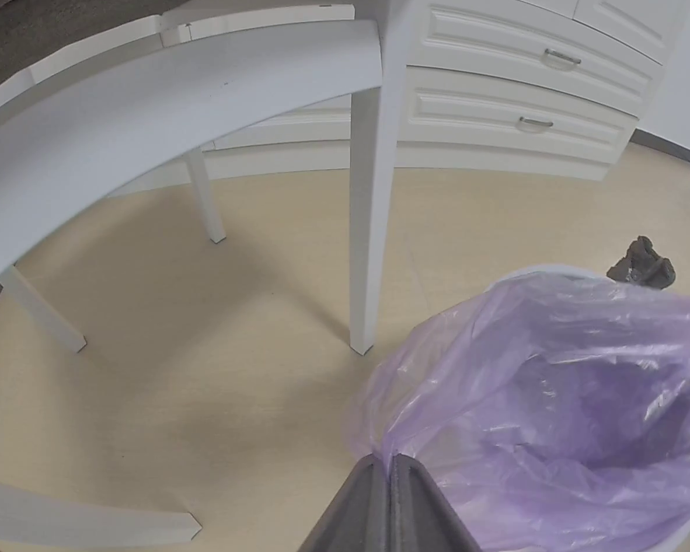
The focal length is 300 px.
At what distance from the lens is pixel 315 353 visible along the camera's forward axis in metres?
0.428

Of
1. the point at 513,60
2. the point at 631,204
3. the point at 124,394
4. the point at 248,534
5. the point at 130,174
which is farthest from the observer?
the point at 631,204

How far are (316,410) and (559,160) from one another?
94.4 cm

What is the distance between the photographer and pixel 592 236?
0.611 m

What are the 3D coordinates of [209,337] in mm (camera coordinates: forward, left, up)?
(447, 211, -91)

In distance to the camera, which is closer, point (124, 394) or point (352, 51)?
point (352, 51)

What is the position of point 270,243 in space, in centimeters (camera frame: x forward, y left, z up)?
(58.3, 14.4, 6.3)

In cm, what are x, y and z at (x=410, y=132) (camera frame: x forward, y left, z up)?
(68.8, -15.1, 35.1)

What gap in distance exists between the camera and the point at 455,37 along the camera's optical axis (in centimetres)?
51.1

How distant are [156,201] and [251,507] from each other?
70.6 centimetres

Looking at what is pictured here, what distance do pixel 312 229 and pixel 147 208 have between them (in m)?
0.434

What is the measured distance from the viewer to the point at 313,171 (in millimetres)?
760

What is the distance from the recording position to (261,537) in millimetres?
270

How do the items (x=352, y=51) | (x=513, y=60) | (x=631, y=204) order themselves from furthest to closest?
1. (x=631, y=204)
2. (x=513, y=60)
3. (x=352, y=51)

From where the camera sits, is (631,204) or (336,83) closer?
(336,83)

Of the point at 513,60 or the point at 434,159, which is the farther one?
the point at 434,159

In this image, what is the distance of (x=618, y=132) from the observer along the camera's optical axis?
65.2cm

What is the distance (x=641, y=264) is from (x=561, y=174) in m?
0.552

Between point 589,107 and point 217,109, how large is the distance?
95.2 centimetres

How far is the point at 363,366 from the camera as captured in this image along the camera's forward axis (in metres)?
0.414

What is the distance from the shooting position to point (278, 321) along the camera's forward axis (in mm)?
465

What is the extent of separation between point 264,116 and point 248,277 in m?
0.433

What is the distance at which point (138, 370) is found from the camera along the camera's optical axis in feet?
1.346
